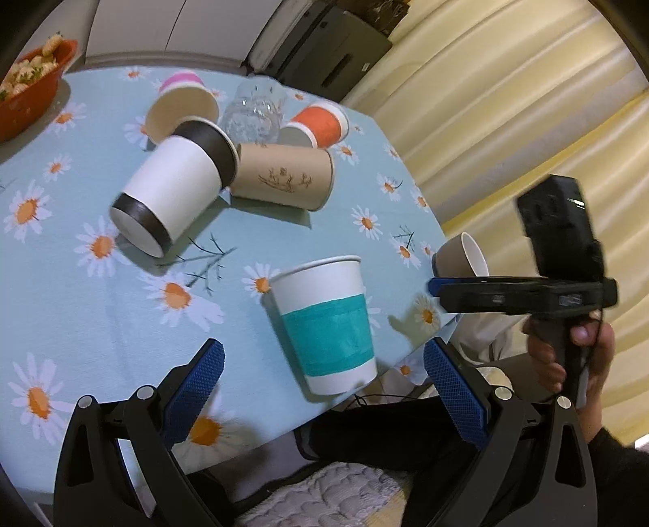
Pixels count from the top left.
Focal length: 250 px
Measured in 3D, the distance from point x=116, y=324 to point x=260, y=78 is 0.29 metres.
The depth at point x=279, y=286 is 0.17 metres.
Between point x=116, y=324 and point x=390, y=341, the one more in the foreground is point x=116, y=324.
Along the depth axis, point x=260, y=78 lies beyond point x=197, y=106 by 0.05 metres.
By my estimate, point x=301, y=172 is 0.21 metres from the camera.
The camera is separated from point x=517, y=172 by 0.63 metres.
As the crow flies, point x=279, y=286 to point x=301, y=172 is 0.11 metres.
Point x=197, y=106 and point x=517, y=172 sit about 0.94 metres from each other.
